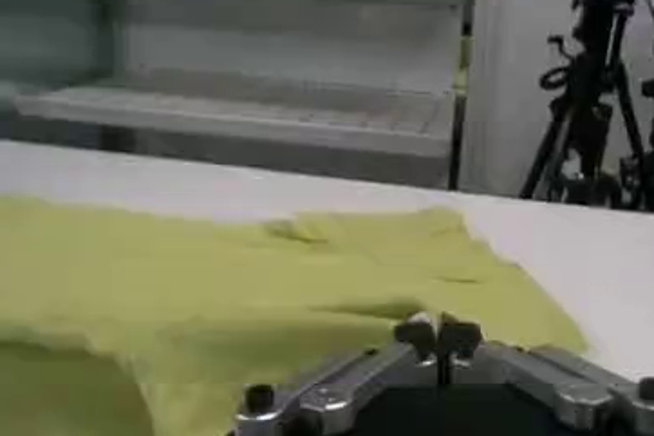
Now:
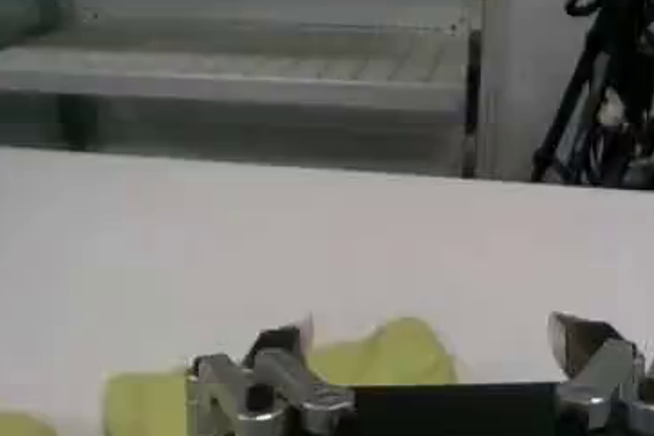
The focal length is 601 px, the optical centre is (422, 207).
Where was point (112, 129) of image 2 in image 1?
hidden
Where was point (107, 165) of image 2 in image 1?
[188, 168]
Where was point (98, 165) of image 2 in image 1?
[181, 168]
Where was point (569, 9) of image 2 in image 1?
[543, 83]
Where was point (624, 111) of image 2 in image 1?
[580, 166]
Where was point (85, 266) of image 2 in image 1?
[188, 222]
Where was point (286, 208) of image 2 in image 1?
[317, 200]
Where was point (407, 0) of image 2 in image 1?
[409, 68]
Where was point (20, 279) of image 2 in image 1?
[148, 226]
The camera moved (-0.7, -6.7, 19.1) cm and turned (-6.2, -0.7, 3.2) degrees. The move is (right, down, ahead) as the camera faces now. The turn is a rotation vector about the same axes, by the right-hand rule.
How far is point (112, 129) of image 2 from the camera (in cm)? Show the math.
Match in image 1: hidden, so can't triangulate
Estimated depth ≈ 138.3 cm
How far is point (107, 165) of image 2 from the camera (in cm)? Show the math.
Match in image 1: (188, 168)
Lens distortion: small
Without the rotation = (188, 168) rotated by (6.2, 0.7, -3.2) degrees = (190, 115)
Disparity in x = 190 − 107 = 83 px
Pixels from centre = 190 − 422 = -232 px
Depth = (focal length × move right − pixels from centre × move ahead) / disparity = (601 × (-0.7) − (-232) × 19.1) / 83 = (-420.7 − (-4431.2)) / 83 = 4010.5 / 83 = 48.3 cm
